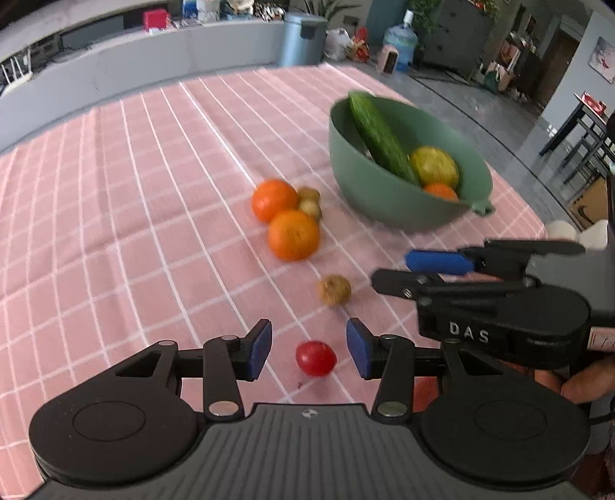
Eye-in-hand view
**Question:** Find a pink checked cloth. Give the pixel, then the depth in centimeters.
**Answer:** (134,192), 26.5 cm

